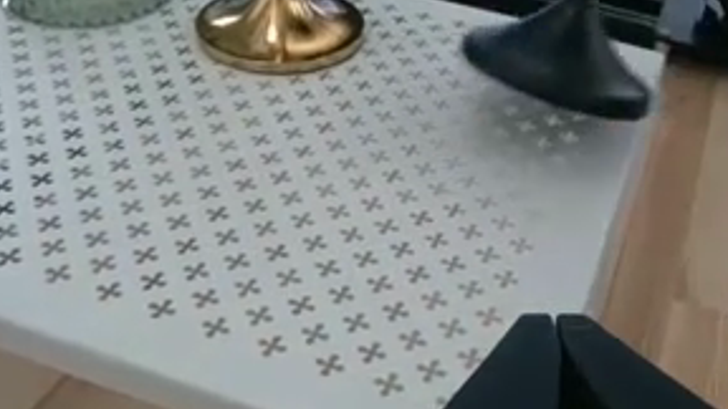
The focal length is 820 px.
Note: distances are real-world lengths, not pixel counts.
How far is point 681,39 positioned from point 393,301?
0.529 meters

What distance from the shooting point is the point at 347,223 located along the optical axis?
25.4 centimetres

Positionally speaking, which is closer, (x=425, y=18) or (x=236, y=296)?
(x=236, y=296)

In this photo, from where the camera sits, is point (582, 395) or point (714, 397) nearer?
point (582, 395)

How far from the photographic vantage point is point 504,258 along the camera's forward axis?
0.792ft

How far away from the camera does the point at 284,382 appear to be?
0.206 meters

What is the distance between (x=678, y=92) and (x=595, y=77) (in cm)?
40.6

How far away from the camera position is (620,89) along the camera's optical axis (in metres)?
0.269

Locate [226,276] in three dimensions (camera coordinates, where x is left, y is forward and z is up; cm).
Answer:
(3.7, 23.5, -2.0)

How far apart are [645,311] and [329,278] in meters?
0.267

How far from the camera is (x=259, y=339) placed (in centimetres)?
21.6

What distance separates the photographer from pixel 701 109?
609 mm

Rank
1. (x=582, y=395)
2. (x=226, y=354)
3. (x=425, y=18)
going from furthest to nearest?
(x=425, y=18), (x=226, y=354), (x=582, y=395)

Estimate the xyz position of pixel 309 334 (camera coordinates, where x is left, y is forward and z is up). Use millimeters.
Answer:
(13, 218, -34)

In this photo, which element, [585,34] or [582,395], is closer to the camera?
[582,395]

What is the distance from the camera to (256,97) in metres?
0.310

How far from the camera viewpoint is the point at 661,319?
434 millimetres

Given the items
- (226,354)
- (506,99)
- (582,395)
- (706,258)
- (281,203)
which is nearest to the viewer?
(582,395)

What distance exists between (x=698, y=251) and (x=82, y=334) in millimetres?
378

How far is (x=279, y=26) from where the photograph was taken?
0.327 m

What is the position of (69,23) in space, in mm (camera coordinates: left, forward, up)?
(114, 344, 71)

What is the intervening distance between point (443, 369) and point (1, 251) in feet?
0.420

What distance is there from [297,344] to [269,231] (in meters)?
0.046
